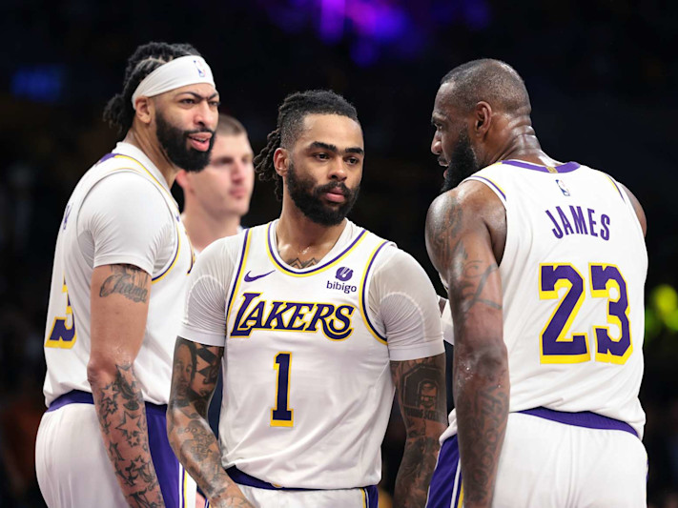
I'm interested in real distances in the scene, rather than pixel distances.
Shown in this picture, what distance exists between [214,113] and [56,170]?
1485 cm

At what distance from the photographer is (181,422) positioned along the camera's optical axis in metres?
7.08

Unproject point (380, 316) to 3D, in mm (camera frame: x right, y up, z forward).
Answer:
(150, -230, 6922)

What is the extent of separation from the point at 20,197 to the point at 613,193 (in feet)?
54.4

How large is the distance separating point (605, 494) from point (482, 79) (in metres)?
1.80

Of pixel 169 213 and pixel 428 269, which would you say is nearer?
pixel 169 213

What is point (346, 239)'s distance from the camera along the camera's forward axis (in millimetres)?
7320

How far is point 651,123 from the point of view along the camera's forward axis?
28524 millimetres

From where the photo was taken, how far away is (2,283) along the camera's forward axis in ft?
72.3

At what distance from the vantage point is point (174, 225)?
7.97 metres

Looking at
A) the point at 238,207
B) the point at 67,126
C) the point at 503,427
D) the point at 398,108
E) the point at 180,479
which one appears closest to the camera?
the point at 503,427

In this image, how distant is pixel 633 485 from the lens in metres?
6.22

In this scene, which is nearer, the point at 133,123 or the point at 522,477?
the point at 522,477

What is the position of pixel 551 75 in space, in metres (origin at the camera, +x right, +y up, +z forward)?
(3.34, 2.80, 29.69)

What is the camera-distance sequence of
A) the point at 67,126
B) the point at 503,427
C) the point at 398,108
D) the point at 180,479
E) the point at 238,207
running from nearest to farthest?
the point at 503,427 → the point at 180,479 → the point at 238,207 → the point at 67,126 → the point at 398,108

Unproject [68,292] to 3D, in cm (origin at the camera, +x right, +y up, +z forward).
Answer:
(-113, -16, 789)

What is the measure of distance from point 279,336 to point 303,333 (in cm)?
9

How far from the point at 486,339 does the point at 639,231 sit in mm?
1055

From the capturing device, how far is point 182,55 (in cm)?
910

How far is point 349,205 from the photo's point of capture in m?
7.24

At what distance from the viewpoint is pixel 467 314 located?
6141 millimetres

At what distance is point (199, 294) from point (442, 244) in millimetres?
1257

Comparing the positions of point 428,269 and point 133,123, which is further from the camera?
point 428,269
